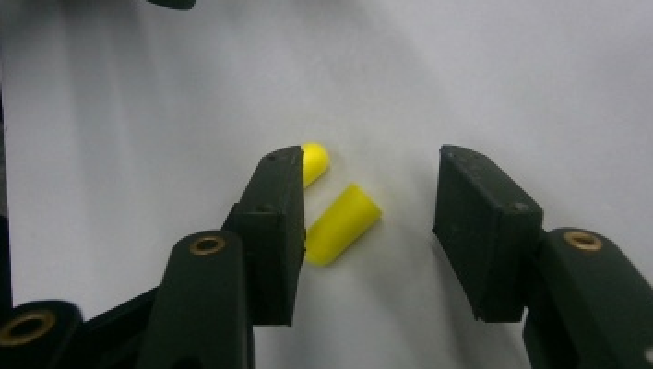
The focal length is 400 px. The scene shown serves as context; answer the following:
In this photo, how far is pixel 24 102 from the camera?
0.183 meters

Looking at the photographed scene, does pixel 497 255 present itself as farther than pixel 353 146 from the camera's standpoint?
No

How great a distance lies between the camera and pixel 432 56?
5.25 inches

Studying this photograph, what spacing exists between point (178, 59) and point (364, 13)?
7.8 centimetres

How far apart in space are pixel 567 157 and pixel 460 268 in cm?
5.2

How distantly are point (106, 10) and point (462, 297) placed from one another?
0.201 meters

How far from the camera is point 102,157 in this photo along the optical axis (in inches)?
6.15

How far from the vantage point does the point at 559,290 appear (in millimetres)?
59

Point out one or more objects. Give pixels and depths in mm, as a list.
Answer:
- yellow earplug [342, 224]: 108 mm

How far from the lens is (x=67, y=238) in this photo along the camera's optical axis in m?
0.145

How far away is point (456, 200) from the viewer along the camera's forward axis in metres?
0.085

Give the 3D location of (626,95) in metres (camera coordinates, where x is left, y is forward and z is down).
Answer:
(-0.086, 0.111, -0.026)

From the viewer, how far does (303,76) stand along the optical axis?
0.145 m

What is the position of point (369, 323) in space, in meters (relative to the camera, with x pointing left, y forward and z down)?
(-0.012, 0.106, 0.037)

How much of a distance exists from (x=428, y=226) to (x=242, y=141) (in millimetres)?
70

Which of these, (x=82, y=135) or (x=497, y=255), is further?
(x=82, y=135)

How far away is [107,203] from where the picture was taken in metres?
0.146

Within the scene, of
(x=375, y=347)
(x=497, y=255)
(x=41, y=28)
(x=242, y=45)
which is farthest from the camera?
(x=41, y=28)
